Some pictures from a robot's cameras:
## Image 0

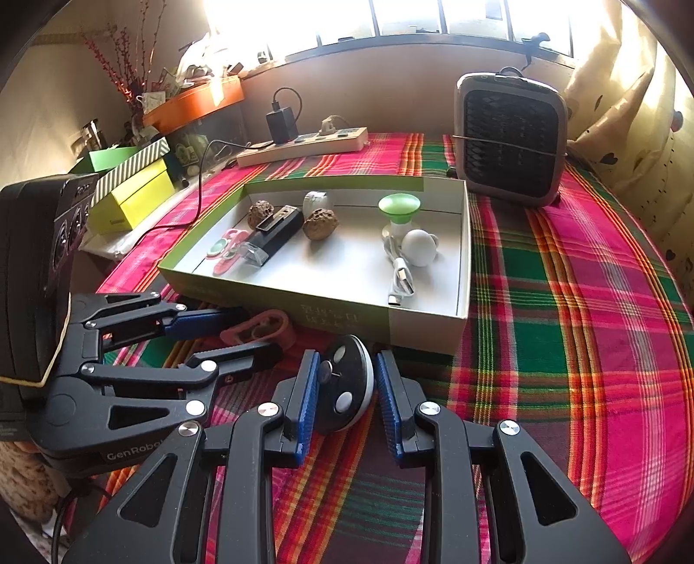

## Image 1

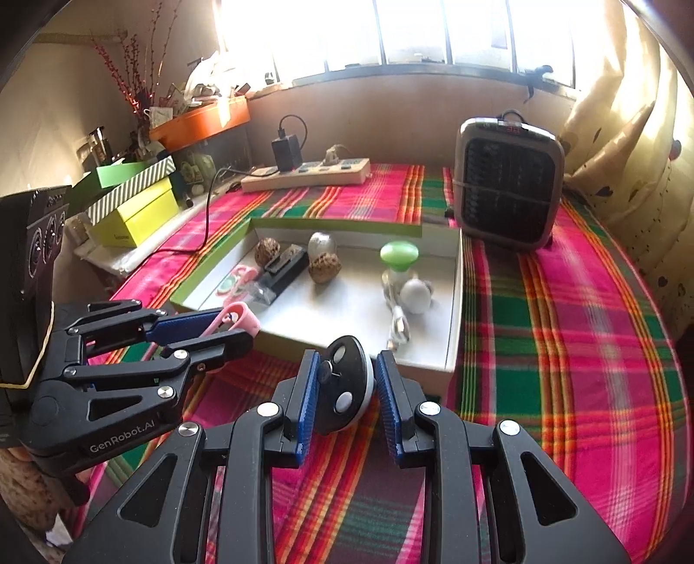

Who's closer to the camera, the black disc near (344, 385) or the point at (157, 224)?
the black disc near (344, 385)
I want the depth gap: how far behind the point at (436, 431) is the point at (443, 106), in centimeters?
around 35.3 cm
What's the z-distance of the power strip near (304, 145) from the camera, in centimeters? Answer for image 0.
around 40.7 cm
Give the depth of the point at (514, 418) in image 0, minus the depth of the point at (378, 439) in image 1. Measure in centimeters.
-3.8 cm
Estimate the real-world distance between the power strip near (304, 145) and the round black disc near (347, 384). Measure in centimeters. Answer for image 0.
around 42.3 cm
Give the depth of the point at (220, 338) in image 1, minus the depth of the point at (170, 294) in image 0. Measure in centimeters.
-9.0 cm
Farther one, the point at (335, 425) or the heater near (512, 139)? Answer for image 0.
the heater near (512, 139)
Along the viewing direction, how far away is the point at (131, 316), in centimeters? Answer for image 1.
around 12.3 cm
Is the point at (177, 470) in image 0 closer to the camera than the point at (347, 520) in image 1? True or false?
true
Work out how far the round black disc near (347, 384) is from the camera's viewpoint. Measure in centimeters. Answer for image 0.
around 10.5 cm
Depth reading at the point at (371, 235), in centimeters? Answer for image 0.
around 21.9 cm
